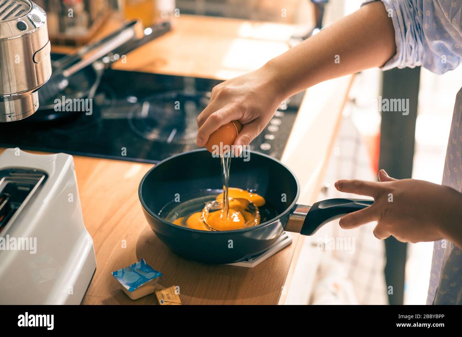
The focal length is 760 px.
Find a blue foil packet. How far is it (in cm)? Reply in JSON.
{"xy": [135, 275], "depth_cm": 88.2}
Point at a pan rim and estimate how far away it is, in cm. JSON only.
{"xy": [217, 231], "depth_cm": 85.5}
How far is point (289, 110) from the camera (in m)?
1.254
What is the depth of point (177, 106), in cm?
128.7
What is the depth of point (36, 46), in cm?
77.4
